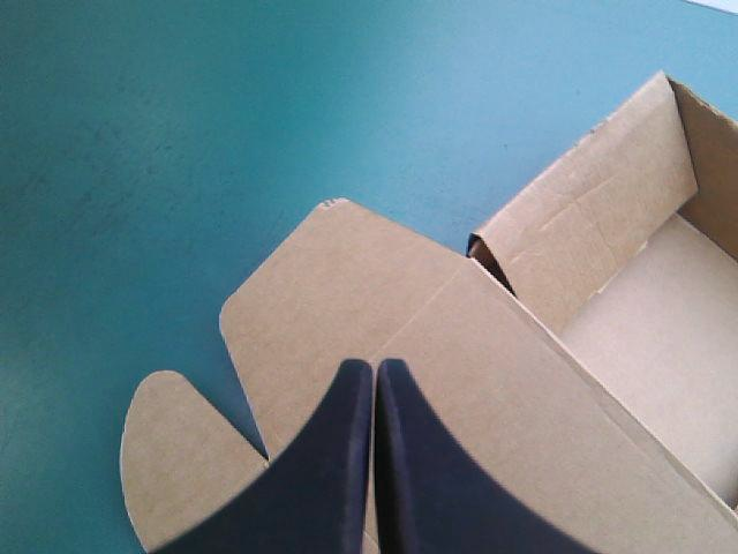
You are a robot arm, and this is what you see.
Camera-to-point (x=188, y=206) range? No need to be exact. 463 millimeters
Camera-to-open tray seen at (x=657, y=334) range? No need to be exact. 428 millimeters
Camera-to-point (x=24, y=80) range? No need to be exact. 509 millimeters
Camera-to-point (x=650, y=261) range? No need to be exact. 449 millimeters
